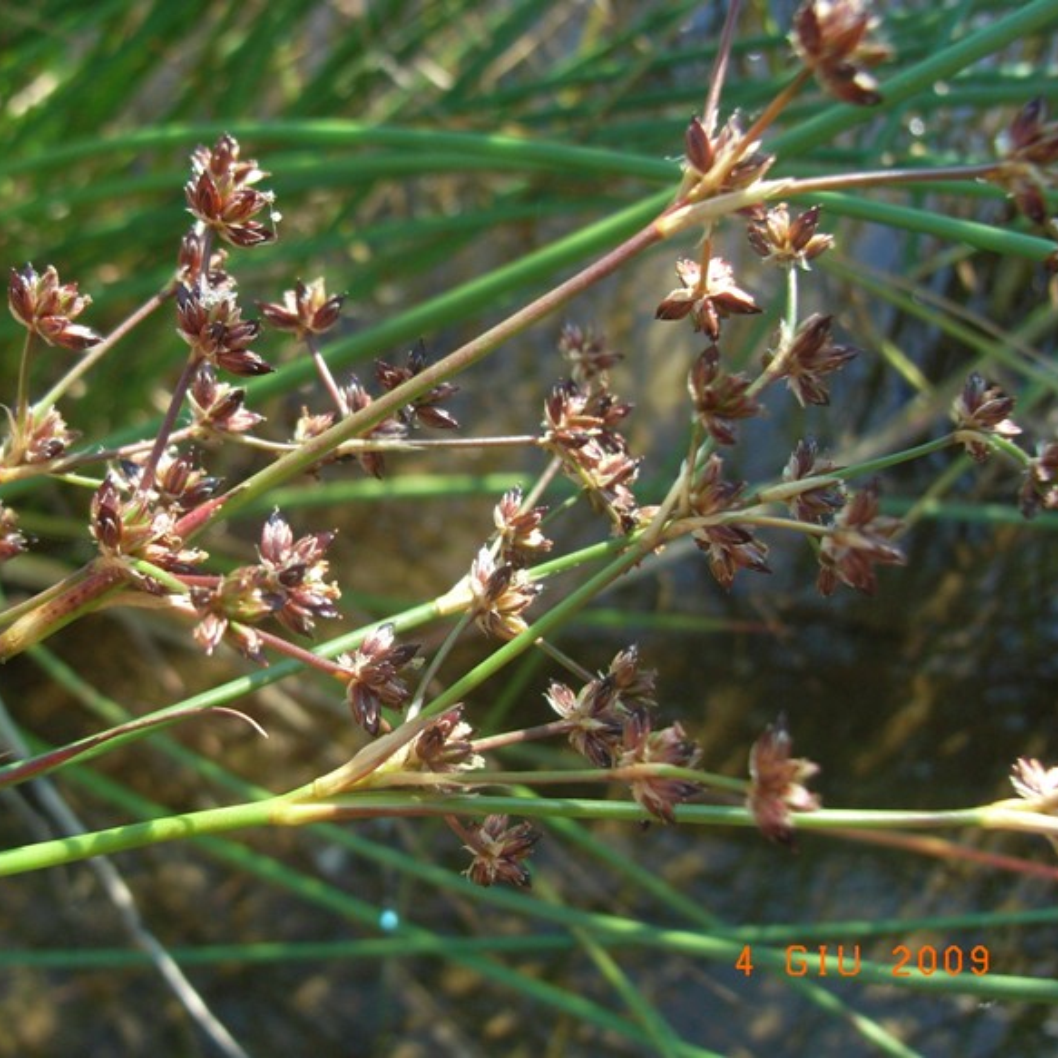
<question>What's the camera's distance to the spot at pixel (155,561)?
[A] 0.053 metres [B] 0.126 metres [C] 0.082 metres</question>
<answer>B</answer>
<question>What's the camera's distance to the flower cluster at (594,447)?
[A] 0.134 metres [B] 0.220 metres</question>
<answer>A</answer>
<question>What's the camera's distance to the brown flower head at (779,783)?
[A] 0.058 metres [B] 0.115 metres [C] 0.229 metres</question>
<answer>B</answer>
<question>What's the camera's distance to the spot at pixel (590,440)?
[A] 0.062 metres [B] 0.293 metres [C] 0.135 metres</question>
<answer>C</answer>
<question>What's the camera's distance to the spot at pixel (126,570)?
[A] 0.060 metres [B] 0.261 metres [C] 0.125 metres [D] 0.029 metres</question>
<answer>C</answer>
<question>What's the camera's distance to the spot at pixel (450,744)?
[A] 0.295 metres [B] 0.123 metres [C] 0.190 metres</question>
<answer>B</answer>
